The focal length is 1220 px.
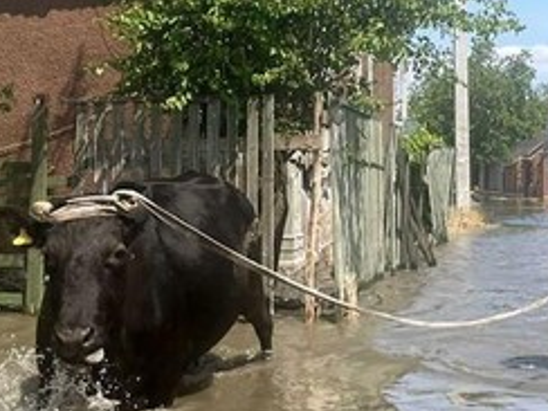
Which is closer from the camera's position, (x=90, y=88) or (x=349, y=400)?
(x=349, y=400)

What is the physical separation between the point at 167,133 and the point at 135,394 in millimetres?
4500

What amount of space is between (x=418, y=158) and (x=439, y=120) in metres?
37.2

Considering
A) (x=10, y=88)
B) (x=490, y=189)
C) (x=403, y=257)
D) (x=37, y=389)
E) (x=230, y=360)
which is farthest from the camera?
(x=490, y=189)

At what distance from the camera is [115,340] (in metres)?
6.42

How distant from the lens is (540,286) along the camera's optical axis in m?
15.1

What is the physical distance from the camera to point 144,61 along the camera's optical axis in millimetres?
11314

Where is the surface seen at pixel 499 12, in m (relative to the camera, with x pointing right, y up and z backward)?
(2.20, 1.88, -11.66)

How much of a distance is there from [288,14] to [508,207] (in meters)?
39.1

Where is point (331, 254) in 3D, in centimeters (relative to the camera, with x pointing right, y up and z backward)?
(55, -47, -1162)

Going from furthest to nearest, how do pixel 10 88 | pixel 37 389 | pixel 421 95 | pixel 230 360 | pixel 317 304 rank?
pixel 421 95 → pixel 10 88 → pixel 317 304 → pixel 230 360 → pixel 37 389

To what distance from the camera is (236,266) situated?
7969 mm

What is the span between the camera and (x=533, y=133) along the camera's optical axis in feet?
220

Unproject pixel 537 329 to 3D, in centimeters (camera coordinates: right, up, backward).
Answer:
(233, -109, -1066)

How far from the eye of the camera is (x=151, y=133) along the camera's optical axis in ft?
36.2

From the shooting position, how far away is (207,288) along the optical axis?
744cm

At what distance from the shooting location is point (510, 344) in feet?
31.8

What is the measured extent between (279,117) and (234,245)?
373 cm

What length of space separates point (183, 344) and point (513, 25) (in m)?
5.94

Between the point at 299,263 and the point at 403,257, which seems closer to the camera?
the point at 299,263

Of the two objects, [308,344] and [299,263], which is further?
[299,263]

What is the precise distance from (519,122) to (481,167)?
33.0 ft

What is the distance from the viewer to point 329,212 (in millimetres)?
11539
